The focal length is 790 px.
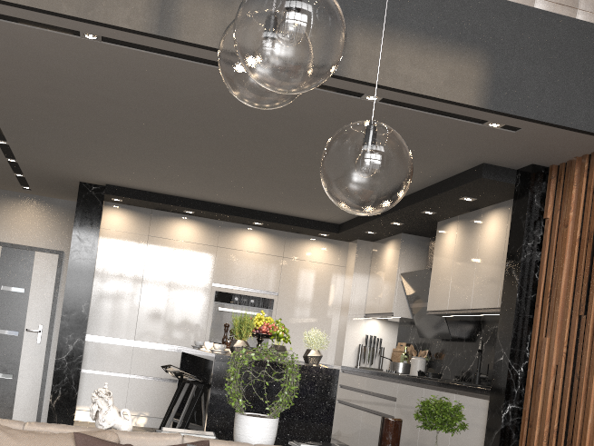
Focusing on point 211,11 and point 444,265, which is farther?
point 444,265

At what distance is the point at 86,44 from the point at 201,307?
4699mm

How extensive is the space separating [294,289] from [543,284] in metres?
4.08

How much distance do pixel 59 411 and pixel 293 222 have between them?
3059 millimetres

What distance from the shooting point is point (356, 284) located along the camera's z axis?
28.5 feet

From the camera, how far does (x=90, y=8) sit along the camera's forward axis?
153 inches

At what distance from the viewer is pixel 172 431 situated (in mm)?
3651

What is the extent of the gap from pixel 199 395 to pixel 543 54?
320 centimetres

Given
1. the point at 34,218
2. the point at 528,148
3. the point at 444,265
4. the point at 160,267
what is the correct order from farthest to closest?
1. the point at 34,218
2. the point at 160,267
3. the point at 444,265
4. the point at 528,148

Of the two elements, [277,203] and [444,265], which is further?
[277,203]

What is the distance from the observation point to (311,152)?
5.72 metres

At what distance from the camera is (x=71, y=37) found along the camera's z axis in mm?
4142

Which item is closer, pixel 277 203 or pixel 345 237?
pixel 277 203

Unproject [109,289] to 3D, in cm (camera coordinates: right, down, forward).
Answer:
(-197, 70, 834)

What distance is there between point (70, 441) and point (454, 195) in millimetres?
3781

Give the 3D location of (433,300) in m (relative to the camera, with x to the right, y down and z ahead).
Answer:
(1.20, 0.67, 6.89)

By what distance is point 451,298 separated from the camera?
6557mm

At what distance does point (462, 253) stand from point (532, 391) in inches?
69.5

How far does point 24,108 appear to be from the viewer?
561 centimetres

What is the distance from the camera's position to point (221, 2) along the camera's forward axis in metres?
4.04

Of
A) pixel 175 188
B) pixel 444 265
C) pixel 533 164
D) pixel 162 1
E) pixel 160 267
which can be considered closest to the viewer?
pixel 162 1

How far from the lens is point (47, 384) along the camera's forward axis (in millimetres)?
9067

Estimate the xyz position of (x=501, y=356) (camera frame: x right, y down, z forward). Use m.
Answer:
(1.35, 0.88, 5.14)
